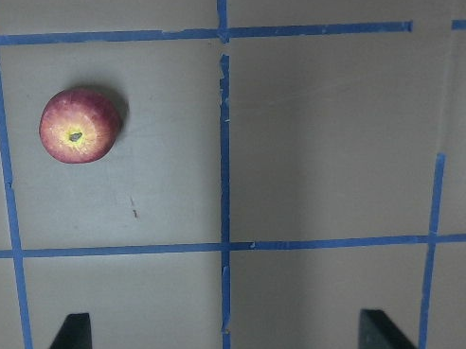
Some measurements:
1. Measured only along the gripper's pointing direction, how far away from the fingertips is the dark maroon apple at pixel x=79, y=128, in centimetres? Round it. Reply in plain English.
In the gripper's forward direction, the gap from the tips to the dark maroon apple at pixel x=79, y=128 measures 26 cm.
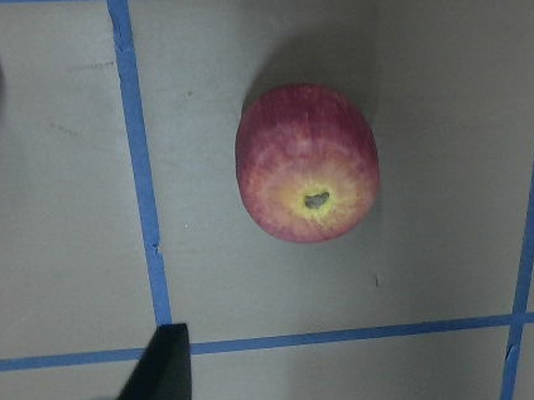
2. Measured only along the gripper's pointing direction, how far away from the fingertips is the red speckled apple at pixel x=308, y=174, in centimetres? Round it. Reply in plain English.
In the gripper's forward direction, the gap from the tips to the red speckled apple at pixel x=308, y=174 measures 10 cm.
